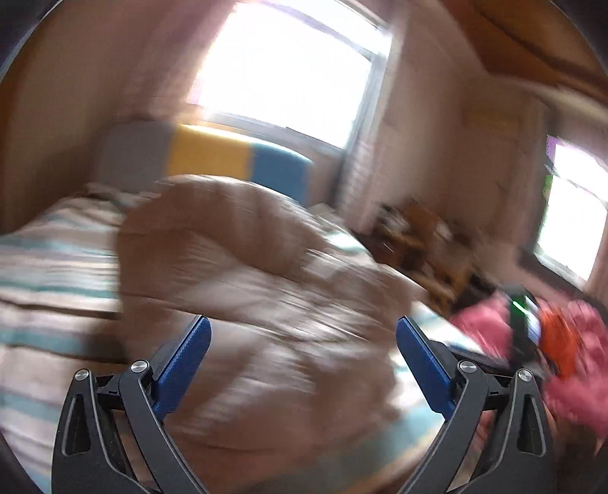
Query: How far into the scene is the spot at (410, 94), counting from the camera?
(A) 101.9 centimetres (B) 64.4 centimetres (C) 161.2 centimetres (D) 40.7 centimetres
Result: C
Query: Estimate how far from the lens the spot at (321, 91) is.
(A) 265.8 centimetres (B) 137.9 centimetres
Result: B
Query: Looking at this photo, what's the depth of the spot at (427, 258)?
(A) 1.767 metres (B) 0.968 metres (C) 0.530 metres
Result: A
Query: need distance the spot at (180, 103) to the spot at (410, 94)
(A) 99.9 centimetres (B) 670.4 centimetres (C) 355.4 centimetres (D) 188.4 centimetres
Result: D
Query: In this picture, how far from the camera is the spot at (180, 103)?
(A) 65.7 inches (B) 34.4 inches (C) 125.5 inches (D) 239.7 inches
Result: B
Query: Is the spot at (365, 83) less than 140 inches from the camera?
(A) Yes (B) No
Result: A
